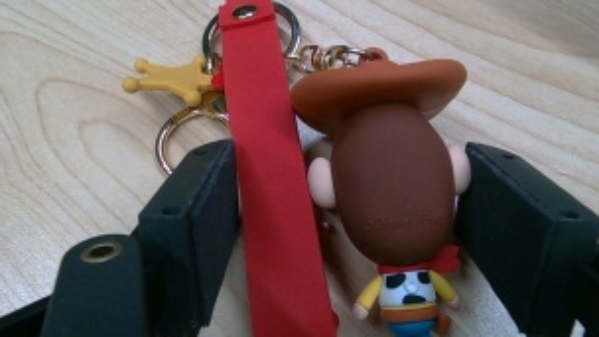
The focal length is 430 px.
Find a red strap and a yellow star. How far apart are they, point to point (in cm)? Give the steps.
Red strap: at (278, 209), depth ≈ 8.8 cm
Yellow star: at (168, 77), depth ≈ 12.0 cm
Offset across the image ≈ 4.7 cm
Depth offset = 12.0 - 8.8 = 3.2 cm
Distance = sqrt(offset across the image^2 + depth offset^2) = sqrt(4.7^2 + 3.2^2) = 5.7 cm
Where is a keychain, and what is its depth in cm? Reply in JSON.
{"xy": [332, 190], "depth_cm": 8.6}
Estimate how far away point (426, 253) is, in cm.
8.6
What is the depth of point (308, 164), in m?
0.111
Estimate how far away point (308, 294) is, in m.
0.089
